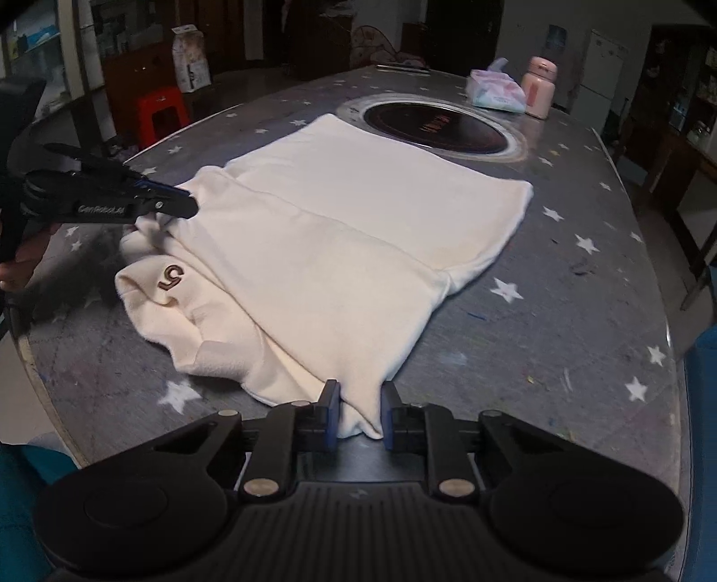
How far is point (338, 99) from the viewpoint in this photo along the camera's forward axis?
523mm

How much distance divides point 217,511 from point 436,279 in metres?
0.184

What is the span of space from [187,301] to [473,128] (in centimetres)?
51.6

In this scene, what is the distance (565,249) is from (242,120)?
19.12 inches

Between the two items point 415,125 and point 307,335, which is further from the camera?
point 415,125

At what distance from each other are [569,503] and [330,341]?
14.4cm

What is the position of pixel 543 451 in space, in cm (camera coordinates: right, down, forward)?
(4.4, 3.4, 6.5)

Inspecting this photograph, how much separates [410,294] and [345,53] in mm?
4337

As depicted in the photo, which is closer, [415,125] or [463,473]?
[463,473]

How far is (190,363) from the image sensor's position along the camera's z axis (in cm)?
16.5

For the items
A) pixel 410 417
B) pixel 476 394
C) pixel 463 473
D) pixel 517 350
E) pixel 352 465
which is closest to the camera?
pixel 463 473

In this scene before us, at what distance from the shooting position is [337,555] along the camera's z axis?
0.129 ft

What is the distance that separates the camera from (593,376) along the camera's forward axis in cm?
18.6

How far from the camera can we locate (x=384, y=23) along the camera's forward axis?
2928mm

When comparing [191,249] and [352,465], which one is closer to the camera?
[352,465]

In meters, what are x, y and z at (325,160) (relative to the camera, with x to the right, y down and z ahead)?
(-0.036, -0.159, 0.330)

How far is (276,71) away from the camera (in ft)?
11.626

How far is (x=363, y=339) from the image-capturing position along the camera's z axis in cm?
17.6

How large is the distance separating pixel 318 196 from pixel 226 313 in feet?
0.495

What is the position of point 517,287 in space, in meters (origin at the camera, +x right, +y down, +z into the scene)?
(0.121, -0.017, 0.233)

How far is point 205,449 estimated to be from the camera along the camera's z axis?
0.065 meters

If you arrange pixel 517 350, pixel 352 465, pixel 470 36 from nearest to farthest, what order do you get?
pixel 352 465 → pixel 517 350 → pixel 470 36

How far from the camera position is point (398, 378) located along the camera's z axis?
0.597 feet
